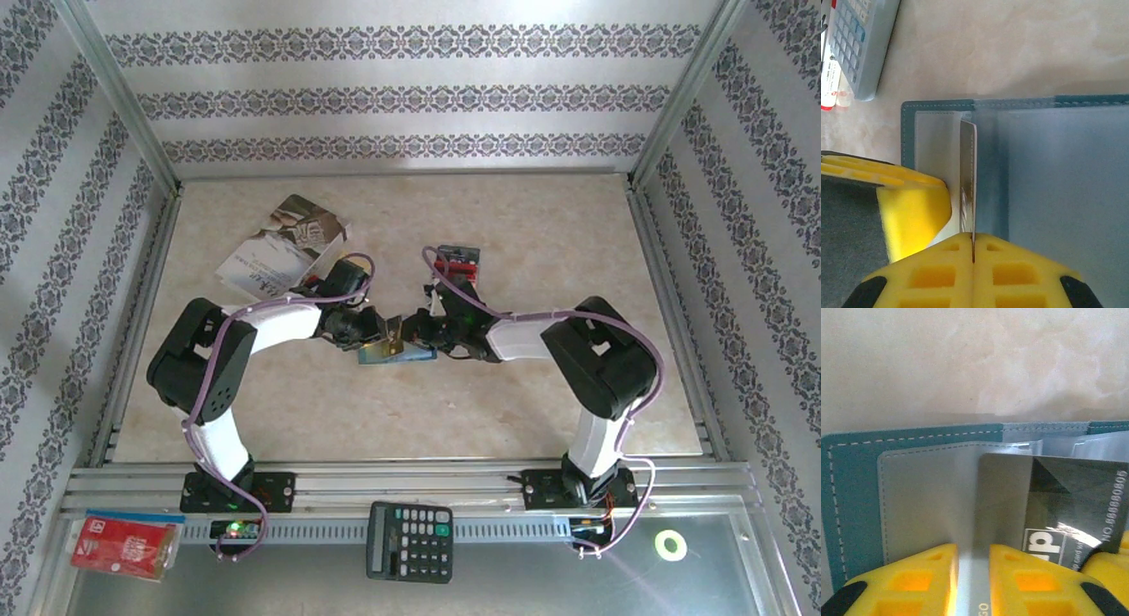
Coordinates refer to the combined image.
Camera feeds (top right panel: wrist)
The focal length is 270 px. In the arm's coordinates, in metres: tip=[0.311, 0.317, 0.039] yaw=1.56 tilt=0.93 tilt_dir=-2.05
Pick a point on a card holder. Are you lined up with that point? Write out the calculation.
Card holder: pixel (1095, 197)
Spot straight below the gripper: (1022, 228)
Error right in the image ≈ 0.029 m
Error up in the image ≈ 0.018 m
Image right, in the arm's axes = (cos(yaw), sin(yaw)) = (cos(1.56), sin(1.56)) = (0.011, 1.000)
Image up, in the arm's axes = (-sin(yaw), cos(yaw)) = (-1.000, 0.011)
Move = error right · image right + error up · image up = 0.029 · (0.011, 1.000) + 0.018 · (-1.000, 0.011) = (-0.018, 0.029) m
New position = tip + move = (0.311, 0.317) + (-0.018, 0.029) = (0.293, 0.346) m
Length of the move = √((-0.018)² + 0.029²) = 0.034 m
Lined up (within 0.02 m)? 0.034 ≥ 0.02, so no
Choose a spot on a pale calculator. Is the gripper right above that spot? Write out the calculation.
Pale calculator: pixel (863, 32)
Spot straight below the gripper: (1022, 228)
Error right in the image ≈ -0.116 m
Error up in the image ≈ 0.103 m
Image right, in the arm's axes = (cos(yaw), sin(yaw)) = (cos(1.56), sin(1.56)) = (0.011, 1.000)
Image up, in the arm's axes = (-sin(yaw), cos(yaw)) = (-1.000, 0.011)
Move = error right · image right + error up · image up = -0.116 · (0.011, 1.000) + 0.103 · (-1.000, 0.011) = (-0.104, -0.115) m
New position = tip + move = (0.311, 0.317) + (-0.104, -0.115) = (0.207, 0.202) m
Length of the move = √((-0.104)² + (-0.115)²) = 0.155 m
Lined up (within 0.02 m)? 0.155 ≥ 0.02, so no
